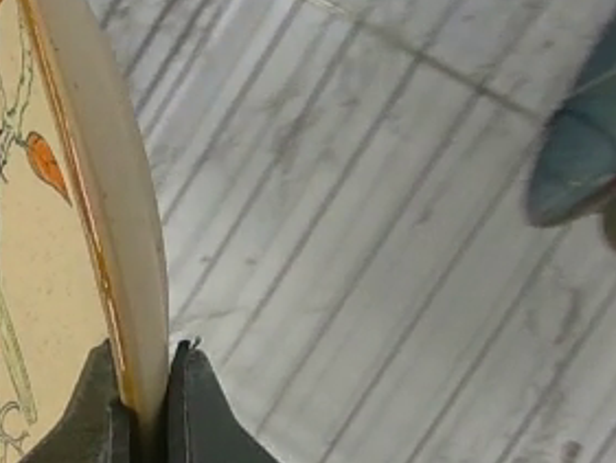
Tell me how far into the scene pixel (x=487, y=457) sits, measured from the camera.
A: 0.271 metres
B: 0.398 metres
B
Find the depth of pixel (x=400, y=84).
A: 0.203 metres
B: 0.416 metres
B
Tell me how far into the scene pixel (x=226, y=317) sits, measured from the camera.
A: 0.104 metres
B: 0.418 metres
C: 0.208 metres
B
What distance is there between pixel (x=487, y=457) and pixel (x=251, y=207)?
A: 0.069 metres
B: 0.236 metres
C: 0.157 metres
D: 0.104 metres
C
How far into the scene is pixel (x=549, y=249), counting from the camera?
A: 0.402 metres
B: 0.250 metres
A
